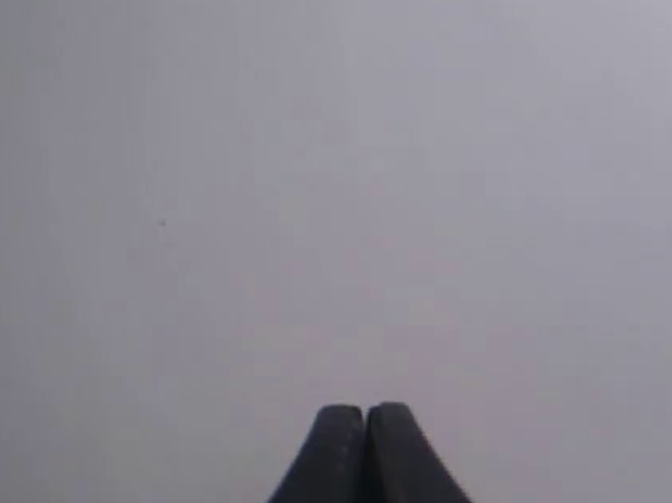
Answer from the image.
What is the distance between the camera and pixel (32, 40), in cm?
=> 75.1 cm
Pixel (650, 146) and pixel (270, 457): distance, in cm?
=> 42.8 cm
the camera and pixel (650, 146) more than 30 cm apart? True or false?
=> true
